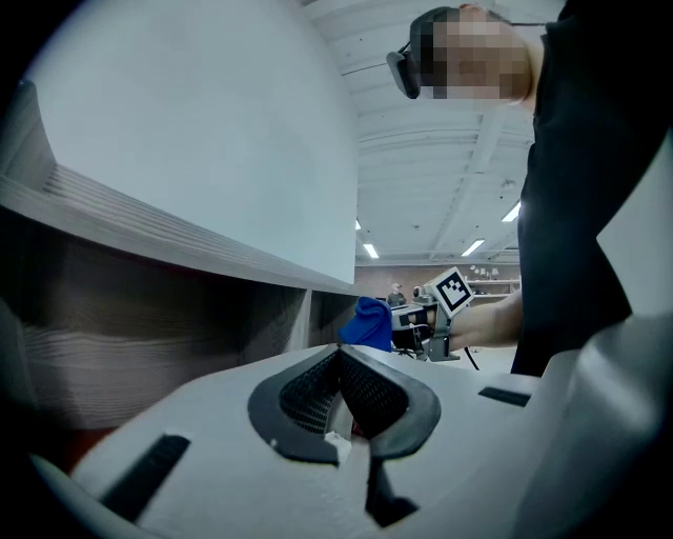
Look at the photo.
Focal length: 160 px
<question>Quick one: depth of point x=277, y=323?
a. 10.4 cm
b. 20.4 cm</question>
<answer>b</answer>
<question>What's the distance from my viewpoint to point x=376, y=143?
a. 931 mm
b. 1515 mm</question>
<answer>b</answer>
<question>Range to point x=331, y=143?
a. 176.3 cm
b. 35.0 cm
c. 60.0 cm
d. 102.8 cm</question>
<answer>c</answer>
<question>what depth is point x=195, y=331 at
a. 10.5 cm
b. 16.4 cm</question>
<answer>b</answer>
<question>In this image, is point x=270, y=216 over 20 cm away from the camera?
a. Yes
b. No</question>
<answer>a</answer>
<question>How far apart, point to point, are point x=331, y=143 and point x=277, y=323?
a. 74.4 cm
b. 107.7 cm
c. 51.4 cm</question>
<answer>a</answer>
